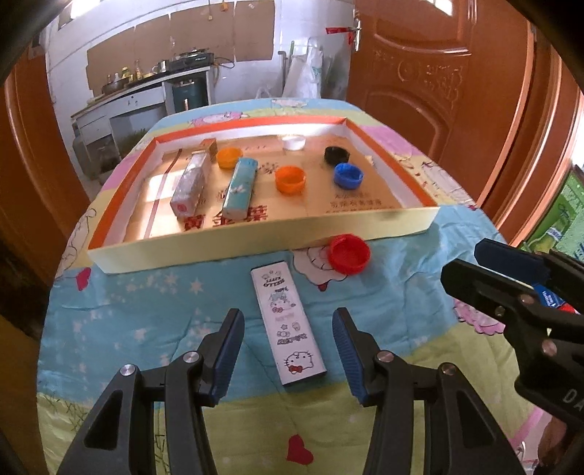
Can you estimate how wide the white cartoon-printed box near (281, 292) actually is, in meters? 0.025
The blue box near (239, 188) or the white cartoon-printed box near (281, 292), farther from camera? blue box
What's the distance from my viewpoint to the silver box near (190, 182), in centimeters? 18.7
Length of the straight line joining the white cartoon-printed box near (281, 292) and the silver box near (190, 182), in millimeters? 136
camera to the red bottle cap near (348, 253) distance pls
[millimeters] 163
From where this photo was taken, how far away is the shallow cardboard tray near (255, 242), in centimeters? 15.5
